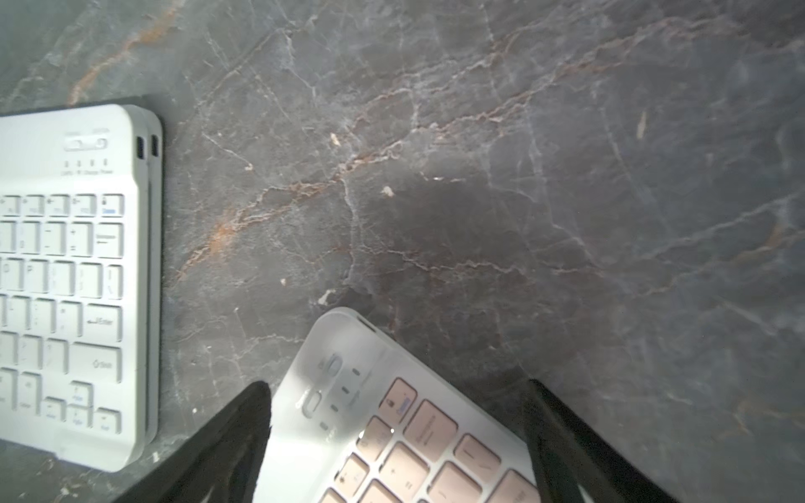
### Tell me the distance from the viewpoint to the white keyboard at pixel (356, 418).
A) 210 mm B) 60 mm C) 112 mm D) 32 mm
C

